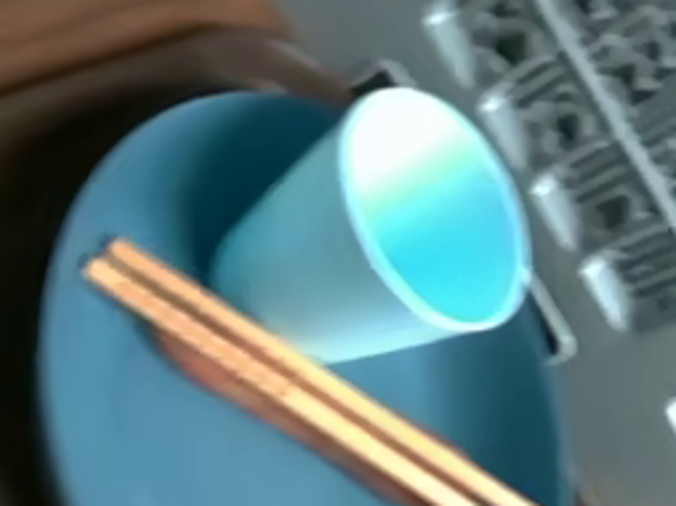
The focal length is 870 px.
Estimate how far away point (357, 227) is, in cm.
23.2
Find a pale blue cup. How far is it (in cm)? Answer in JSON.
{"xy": [371, 259], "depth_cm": 23.2}
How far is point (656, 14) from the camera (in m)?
0.586
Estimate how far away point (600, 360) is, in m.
0.368
